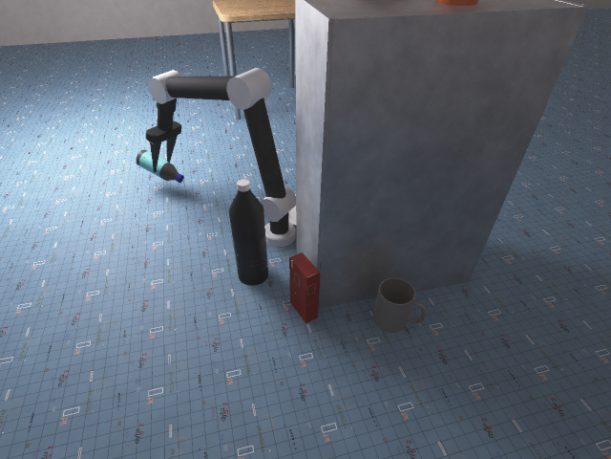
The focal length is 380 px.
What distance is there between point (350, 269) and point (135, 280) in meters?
0.62

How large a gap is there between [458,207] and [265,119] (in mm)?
530

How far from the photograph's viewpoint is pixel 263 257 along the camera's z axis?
1.03m

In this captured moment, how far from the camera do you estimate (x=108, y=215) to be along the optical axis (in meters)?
1.31

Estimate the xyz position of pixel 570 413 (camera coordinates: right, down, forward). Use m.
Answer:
(0.560, 0.390, 0.791)

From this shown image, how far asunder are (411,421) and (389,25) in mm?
739

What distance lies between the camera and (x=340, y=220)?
0.83m

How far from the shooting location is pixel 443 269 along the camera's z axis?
1.02 meters

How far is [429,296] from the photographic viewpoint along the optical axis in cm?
104.1

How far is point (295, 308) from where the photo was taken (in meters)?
0.99

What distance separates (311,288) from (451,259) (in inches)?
15.43

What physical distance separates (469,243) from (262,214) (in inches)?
21.07

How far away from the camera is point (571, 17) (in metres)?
0.68

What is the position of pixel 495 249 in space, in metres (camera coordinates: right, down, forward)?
(0.595, 0.064, 1.202)

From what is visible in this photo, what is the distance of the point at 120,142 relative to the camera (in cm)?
175.5

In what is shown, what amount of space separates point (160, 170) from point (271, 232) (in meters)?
0.49

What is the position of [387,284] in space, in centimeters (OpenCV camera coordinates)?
(20.5, 14.0, 95.4)

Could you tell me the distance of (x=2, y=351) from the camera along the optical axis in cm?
88.2
